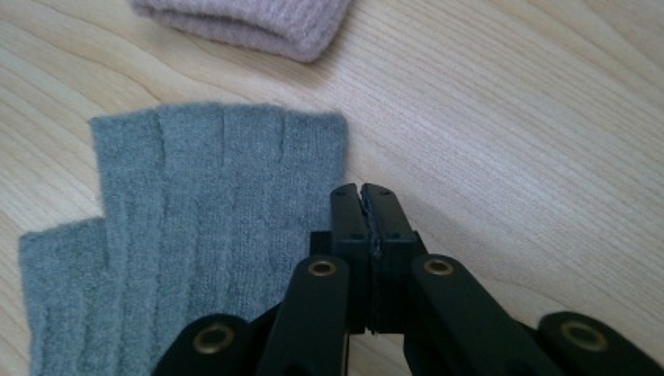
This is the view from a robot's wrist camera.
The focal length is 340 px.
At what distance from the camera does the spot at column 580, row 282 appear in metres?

That's 0.11 m.

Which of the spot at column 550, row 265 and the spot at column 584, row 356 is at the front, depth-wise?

The spot at column 584, row 356 is nearer the lens.

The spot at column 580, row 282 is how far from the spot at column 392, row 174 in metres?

I get 0.07 m.

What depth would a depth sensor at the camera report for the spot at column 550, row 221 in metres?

0.12 m, roughly.

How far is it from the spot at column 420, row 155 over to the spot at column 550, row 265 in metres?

I'd say 0.06 m.

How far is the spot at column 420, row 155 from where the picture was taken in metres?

Roughly 0.12 m.

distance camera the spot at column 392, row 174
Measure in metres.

Maybe 0.12 m.

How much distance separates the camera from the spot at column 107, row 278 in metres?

Approximately 0.12 m.

